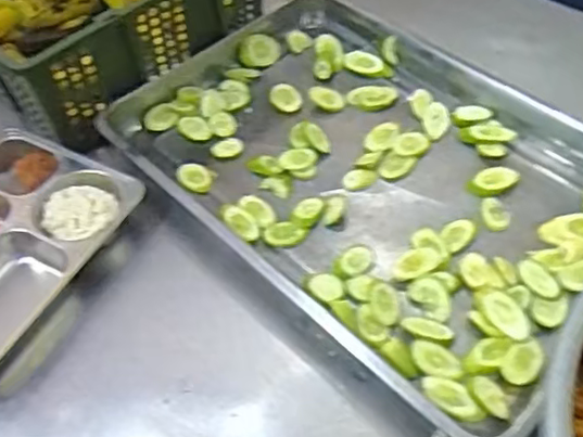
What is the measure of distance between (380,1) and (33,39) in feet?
1.916

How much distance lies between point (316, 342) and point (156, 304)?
17.6cm

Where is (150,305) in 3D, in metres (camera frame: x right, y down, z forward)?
(-0.149, 0.091, 0.746)

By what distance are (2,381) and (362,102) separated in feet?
1.744

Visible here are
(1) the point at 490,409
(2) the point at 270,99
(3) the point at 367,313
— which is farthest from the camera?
(2) the point at 270,99

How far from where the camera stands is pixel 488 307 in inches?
27.52

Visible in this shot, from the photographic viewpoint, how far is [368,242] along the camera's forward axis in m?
0.768

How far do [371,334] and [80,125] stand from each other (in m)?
0.435

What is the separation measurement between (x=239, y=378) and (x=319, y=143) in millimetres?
312

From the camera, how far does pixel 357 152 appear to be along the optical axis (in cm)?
84.4

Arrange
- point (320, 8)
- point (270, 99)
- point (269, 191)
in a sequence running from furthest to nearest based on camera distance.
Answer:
1. point (320, 8)
2. point (270, 99)
3. point (269, 191)

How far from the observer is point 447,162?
843 millimetres

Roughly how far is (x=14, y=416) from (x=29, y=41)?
554 mm

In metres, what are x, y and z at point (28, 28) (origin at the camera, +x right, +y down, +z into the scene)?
(-0.379, -0.275, 1.010)

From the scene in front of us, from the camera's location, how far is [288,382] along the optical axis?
679mm

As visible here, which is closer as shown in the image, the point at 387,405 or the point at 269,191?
the point at 387,405

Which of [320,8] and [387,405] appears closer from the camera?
[387,405]

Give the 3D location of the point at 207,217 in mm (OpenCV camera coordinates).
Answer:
(-90, -1, 758)

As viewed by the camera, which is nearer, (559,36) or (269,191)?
(269,191)

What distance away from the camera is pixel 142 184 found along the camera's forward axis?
0.794 m

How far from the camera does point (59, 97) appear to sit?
819 millimetres

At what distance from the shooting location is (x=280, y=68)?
3.123 feet

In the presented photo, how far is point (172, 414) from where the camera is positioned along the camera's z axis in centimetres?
66.7
